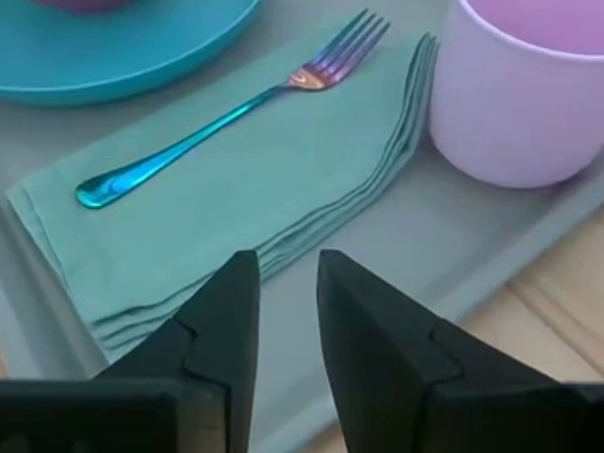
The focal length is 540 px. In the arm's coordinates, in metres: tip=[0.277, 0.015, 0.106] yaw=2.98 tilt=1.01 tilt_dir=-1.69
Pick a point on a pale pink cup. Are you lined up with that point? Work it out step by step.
Pale pink cup: at (578, 27)
Going straight down, the gripper lands at: (285, 419)
Gap right in the image: about 0.145 m
Gap up in the image: about 0.156 m
Image right, in the arm's axes = (cos(yaw), sin(yaw)) = (cos(2.98), sin(2.98)) = (-0.987, 0.161)
Image up, in the arm's axes = (-sin(yaw), cos(yaw)) = (-0.161, -0.987)
Move = gap right * image right + gap up * image up = 0.145 * (-0.987, 0.161) + 0.156 * (-0.161, -0.987) = (-0.168, -0.131) m
Target = tip + move = (0.277, 0.015) + (-0.168, -0.131) = (0.109, -0.116) m
Distance to move = sqrt((-0.168)^2 + (-0.131)^2) = 0.213 m
Lined up (within 0.02 m)? 0.213 >= 0.02, so no
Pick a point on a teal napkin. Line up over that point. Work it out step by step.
Teal napkin: at (264, 189)
Going straight down, the gripper lands at: (285, 419)
Gap right in the image: about -0.005 m
Gap up in the image: about 0.113 m
Image right, in the arm's axes = (cos(yaw), sin(yaw)) = (cos(2.98), sin(2.98)) = (-0.987, 0.161)
Image up, in the arm's axes = (-sin(yaw), cos(yaw)) = (-0.161, -0.987)
Move = gap right * image right + gap up * image up = -0.005 * (-0.987, 0.161) + 0.113 * (-0.161, -0.987) = (-0.013, -0.112) m
Target = tip + move = (0.277, 0.015) + (-0.013, -0.112) = (0.264, -0.097) m
Distance to move = sqrt((-0.013)^2 + (-0.112)^2) = 0.113 m
Lined up already (within 0.02 m)? 0.113 >= 0.02, so no
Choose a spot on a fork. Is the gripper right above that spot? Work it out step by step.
Fork: at (324, 72)
Going straight down, the gripper lands at: (285, 419)
Gap right in the image: about 0.033 m
Gap up in the image: about 0.197 m
Image right, in the arm's axes = (cos(yaw), sin(yaw)) = (cos(2.98), sin(2.98)) = (-0.987, 0.161)
Image up, in the arm's axes = (-sin(yaw), cos(yaw)) = (-0.161, -0.987)
Move = gap right * image right + gap up * image up = 0.033 * (-0.987, 0.161) + 0.197 * (-0.161, -0.987) = (-0.064, -0.189) m
Target = tip + move = (0.277, 0.015) + (-0.064, -0.189) = (0.213, -0.174) m
Distance to move = sqrt((-0.064)^2 + (-0.189)^2) = 0.200 m
Lined up (within 0.02 m)? 0.200 >= 0.02, so no
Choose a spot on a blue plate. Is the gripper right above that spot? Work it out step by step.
Blue plate: at (32, 55)
Going straight down, the gripper lands at: (285, 419)
Gap right in the image: about -0.155 m
Gap up in the image: about 0.226 m
Image right, in the arm's axes = (cos(yaw), sin(yaw)) = (cos(2.98), sin(2.98)) = (-0.987, 0.161)
Image up, in the arm's axes = (-sin(yaw), cos(yaw)) = (-0.161, -0.987)
Move = gap right * image right + gap up * image up = -0.155 * (-0.987, 0.161) + 0.226 * (-0.161, -0.987) = (0.117, -0.248) m
Target = tip + move = (0.277, 0.015) + (0.117, -0.248) = (0.394, -0.233) m
Distance to move = sqrt(0.117^2 + (-0.248)^2) = 0.274 m
Lined up (within 0.02 m)? 0.274 >= 0.02, so no
